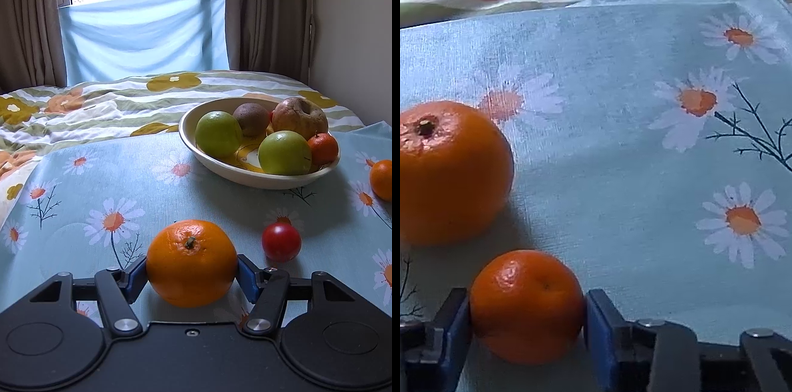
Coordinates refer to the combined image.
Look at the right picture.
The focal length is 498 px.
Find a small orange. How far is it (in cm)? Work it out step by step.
Location: (527, 306)
Endpoints: (527, 250), (527, 364)
Size in the image = 364 - 250 = 114 px
Actual size ≈ 3.2 cm
Distance = focal length · actual size / size in the image = 498 · 3.2 / 114 = 14.0 cm
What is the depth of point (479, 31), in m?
0.29
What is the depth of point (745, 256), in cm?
17.8
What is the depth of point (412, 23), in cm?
63.4
